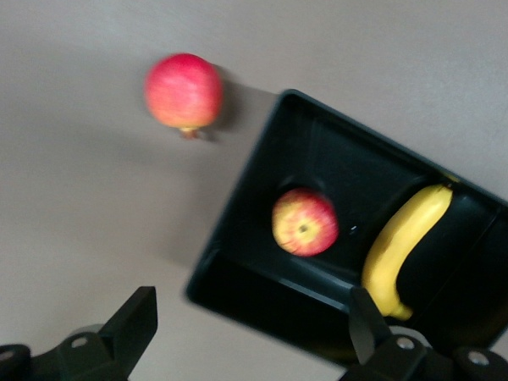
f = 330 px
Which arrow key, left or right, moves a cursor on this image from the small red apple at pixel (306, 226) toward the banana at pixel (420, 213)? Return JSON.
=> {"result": "right"}
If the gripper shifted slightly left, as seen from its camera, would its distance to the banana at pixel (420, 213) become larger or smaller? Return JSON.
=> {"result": "larger"}
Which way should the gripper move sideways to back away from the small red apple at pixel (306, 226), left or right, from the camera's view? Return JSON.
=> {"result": "left"}
